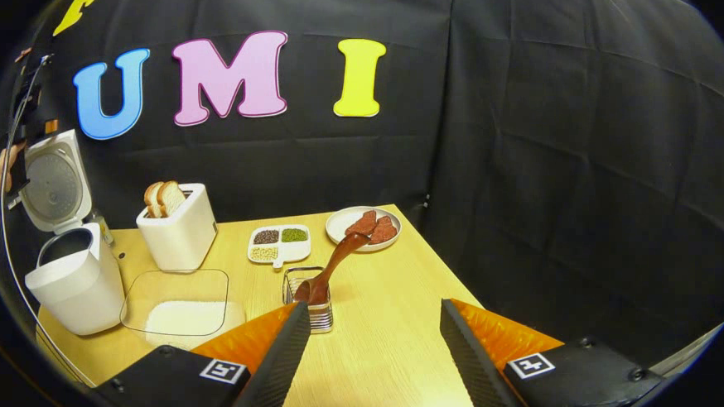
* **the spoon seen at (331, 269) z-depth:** 39.4 centimeters
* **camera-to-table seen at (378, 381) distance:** 30.8 centimeters
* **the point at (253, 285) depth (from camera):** 50.8 centimeters
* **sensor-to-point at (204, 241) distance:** 58.2 centimeters
